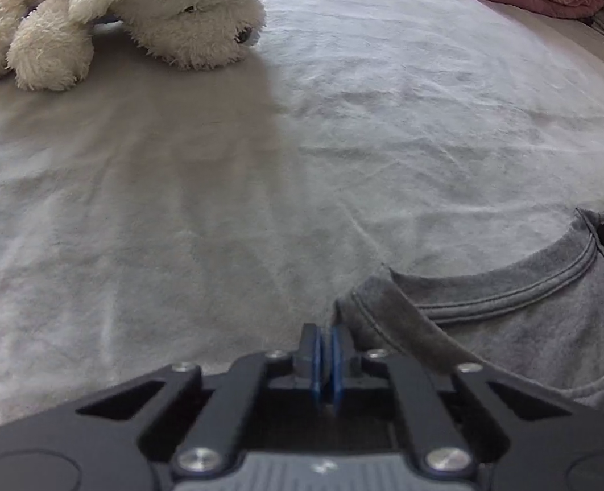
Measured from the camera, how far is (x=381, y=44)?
381mm

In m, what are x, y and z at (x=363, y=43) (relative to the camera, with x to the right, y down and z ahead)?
(0.057, -0.192, 0.370)

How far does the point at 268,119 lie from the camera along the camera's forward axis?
0.26 m

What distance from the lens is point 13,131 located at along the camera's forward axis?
21.3cm

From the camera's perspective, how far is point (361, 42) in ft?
1.22

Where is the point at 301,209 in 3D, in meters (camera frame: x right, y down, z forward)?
(0.000, -0.018, 0.209)

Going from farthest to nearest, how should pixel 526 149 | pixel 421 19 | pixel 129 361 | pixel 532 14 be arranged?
pixel 532 14 → pixel 421 19 → pixel 526 149 → pixel 129 361

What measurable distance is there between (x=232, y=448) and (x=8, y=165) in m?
0.22

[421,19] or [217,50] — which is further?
[421,19]

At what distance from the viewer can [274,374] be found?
0.10m

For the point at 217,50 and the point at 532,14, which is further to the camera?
the point at 532,14

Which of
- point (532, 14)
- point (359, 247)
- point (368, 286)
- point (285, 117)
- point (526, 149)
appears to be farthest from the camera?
point (532, 14)

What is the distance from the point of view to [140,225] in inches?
7.25

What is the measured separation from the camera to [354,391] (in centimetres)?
9.7

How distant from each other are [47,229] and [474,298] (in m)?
0.20

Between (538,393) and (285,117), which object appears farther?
(285,117)

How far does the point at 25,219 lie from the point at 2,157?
0.06 m

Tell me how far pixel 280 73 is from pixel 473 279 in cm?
21.1

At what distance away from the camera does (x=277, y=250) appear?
189 mm

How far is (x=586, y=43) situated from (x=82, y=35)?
2.796 feet

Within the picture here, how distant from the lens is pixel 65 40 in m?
0.23

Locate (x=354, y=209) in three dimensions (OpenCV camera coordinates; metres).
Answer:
(0.027, -0.019, 0.216)

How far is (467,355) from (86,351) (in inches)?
5.62
